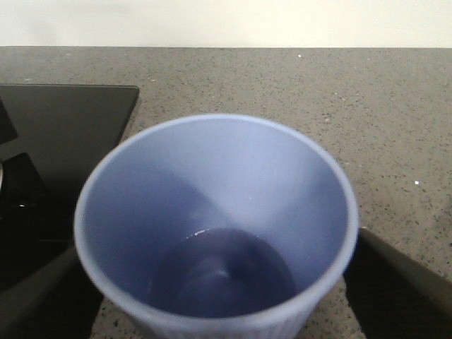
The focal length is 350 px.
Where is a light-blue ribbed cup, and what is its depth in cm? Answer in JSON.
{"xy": [192, 174], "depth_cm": 12.8}
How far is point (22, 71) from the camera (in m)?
0.386
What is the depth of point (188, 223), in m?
0.139
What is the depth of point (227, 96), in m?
0.350
